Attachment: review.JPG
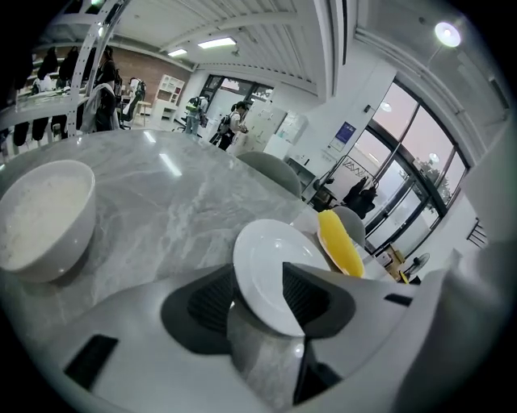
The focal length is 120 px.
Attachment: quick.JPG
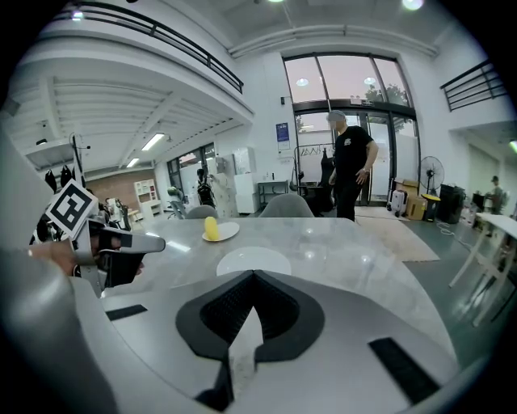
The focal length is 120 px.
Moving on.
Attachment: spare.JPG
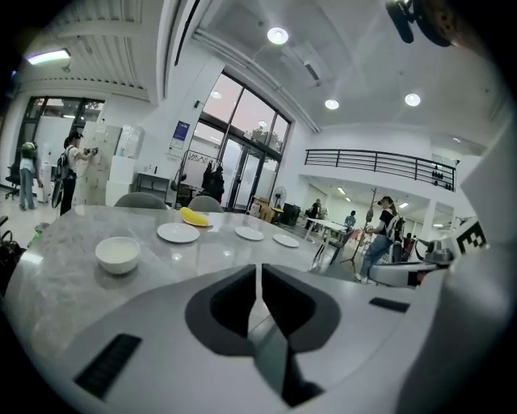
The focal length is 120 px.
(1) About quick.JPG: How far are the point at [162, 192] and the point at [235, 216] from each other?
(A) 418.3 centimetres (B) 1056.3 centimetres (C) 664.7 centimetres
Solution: A
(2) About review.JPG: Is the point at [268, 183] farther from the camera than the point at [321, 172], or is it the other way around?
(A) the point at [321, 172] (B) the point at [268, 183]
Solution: A
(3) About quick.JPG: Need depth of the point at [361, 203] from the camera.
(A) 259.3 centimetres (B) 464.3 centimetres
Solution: A
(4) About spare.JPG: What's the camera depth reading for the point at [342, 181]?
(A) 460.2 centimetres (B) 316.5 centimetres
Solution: A
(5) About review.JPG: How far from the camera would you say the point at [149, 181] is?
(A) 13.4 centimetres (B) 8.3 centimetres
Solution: A
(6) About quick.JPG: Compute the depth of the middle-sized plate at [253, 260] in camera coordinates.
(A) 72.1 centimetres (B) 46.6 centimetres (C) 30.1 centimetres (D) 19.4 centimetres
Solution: C
